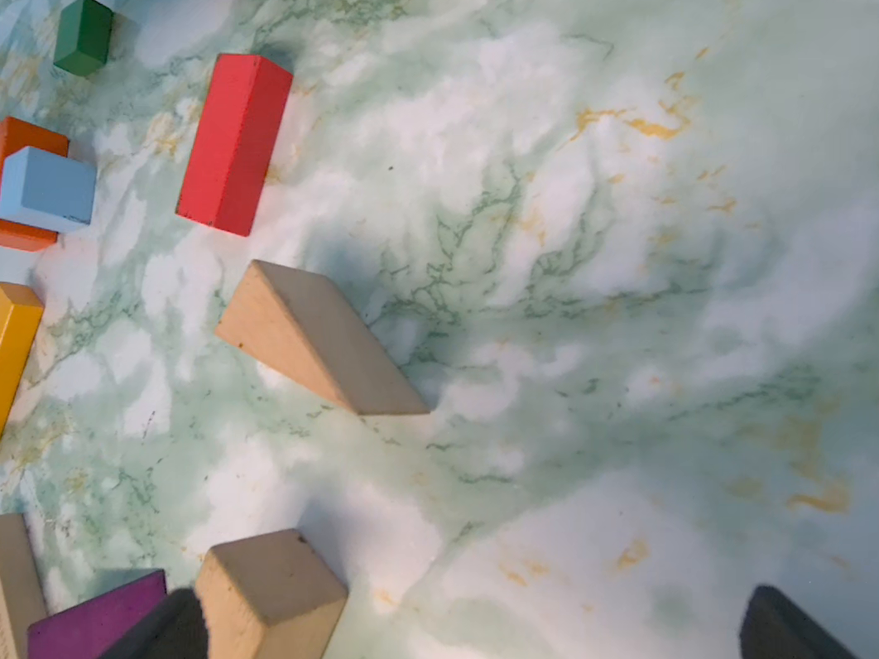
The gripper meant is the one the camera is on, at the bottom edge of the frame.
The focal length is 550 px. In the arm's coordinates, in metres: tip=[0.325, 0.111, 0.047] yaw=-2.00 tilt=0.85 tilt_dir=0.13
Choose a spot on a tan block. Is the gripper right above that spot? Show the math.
Tan block: at (270, 591)
Going straight down, the gripper lands at: (550, 574)
Gap right in the image ≈ -0.070 m
Gap up in the image ≈ -0.008 m
Image right, in the arm's axes = (cos(yaw), sin(yaw)) = (cos(-2.00), sin(-2.00)) = (-0.416, -0.909)
Image up, in the arm's axes = (-sin(yaw), cos(yaw)) = (0.909, -0.416)
Move = gap right × image right + gap up × image up = -0.070 × (-0.416, -0.909) + (-0.008) × (0.909, -0.416) = (0.022, 0.067) m
Goal = tip + move = (0.325, 0.111) + (0.022, 0.067) = (0.347, 0.178) m
Distance to move = √(0.022² + 0.067²) = 0.071 m
Lined up (within 0.02 m)? 0.071 ≥ 0.02, so no
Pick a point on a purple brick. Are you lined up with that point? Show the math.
Purple brick: at (71, 639)
Going straight down, the gripper lands at: (550, 574)
Gap right in the image ≈ -0.183 m
Gap up in the image ≈ -0.038 m
Image right, in the arm's axes = (cos(yaw), sin(yaw)) = (cos(-2.00), sin(-2.00)) = (-0.416, -0.909)
Image up, in the arm's axes = (-sin(yaw), cos(yaw)) = (0.909, -0.416)
Move = gap right × image right + gap up × image up = -0.183 × (-0.416, -0.909) + (-0.038) × (0.909, -0.416) = (0.042, 0.182) m
Goal = tip + move = (0.325, 0.111) + (0.042, 0.182) = (0.367, 0.293) m
Distance to move = √(0.042² + 0.182²) = 0.187 m
Lined up (within 0.02 m)? 0.187 ≥ 0.02, so no
